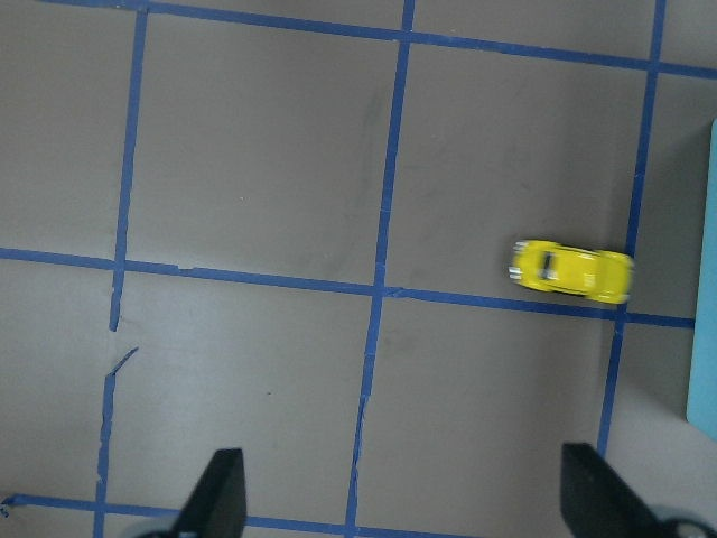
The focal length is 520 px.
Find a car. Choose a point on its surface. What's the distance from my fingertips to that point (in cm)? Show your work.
Where the fingertips would meet: pixel (399, 456), depth: about 16.0 cm
Car: pixel (546, 266), depth: about 48.6 cm
Forward = object depth - fingertip depth = 48.6 - 16.0 = 32.6 cm
Right of the fingertips: about 16.1 cm
Down from the fingertips: about -6.0 cm
Straight-line distance = sqrt(forward^2 + right^2 + down^2) = sqrt(32.6^2 + 16.1^2 + (-6.0)^2) = 36.9 cm
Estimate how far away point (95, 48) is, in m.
0.480
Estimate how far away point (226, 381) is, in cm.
50.5
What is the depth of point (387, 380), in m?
0.508
